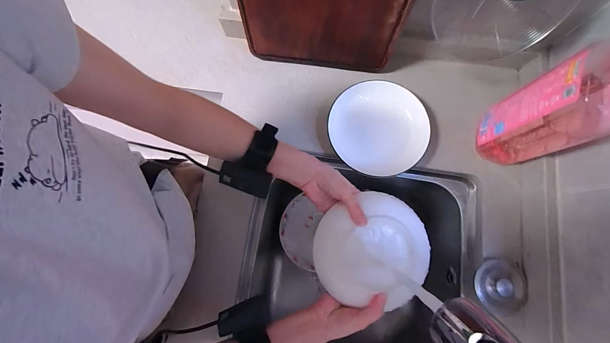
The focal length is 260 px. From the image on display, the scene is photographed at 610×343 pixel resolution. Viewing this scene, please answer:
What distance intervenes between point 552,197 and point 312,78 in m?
0.456

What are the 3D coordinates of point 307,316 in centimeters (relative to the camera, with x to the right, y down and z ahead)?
(0.4, 20.9, 37.8)

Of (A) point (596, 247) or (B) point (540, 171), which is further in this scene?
(B) point (540, 171)

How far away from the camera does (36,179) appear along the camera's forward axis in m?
0.166

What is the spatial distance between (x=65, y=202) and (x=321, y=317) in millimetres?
331

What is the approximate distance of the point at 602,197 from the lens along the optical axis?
1.181ft

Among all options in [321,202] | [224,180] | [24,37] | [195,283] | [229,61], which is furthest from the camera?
[229,61]

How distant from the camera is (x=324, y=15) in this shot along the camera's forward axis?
405 mm

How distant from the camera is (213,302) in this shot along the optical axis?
444 mm

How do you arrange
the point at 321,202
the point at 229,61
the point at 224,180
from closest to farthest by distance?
the point at 224,180, the point at 321,202, the point at 229,61

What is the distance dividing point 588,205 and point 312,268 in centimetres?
48.3

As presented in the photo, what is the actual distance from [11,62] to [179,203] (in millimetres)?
267

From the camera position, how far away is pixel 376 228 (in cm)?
36.2

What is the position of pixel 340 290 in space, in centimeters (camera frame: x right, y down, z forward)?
(5.2, 17.5, 38.5)

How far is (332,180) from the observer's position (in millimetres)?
392

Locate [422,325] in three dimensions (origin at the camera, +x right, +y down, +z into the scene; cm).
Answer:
(25.3, 33.0, 56.0)

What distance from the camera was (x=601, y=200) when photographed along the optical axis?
361 millimetres

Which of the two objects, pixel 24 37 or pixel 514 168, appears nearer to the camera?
pixel 24 37

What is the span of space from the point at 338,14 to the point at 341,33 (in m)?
0.036

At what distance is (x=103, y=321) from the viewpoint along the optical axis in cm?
20.3

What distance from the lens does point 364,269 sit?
37.1 centimetres

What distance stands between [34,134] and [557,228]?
61.9 centimetres
